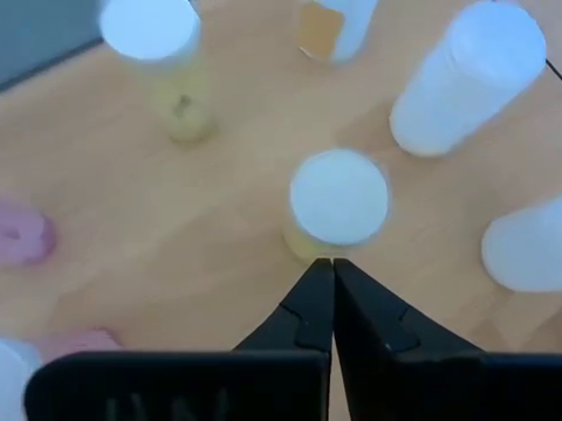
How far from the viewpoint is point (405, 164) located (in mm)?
167

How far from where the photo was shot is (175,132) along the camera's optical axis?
0.16 meters

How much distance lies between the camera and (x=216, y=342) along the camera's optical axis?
0.486 ft

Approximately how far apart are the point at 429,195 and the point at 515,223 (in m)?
0.04

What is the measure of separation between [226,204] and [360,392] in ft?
0.34

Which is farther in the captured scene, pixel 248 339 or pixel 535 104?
pixel 535 104

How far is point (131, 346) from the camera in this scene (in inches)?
5.76

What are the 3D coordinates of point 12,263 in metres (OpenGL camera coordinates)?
(-0.101, -0.020, -0.145)

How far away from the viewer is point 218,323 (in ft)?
0.49

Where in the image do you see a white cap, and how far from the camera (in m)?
(336, 201), 0.099 m

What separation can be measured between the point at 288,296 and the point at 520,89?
0.10 metres

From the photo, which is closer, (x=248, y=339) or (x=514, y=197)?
(x=248, y=339)

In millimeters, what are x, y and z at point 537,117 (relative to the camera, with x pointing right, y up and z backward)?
(123, 44, -174)

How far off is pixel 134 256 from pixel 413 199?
0.12 metres

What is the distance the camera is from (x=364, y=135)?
170mm

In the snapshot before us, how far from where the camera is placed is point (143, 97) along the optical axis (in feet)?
0.55

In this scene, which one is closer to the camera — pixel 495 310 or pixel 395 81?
pixel 495 310

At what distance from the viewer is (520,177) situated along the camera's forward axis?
6.60 inches
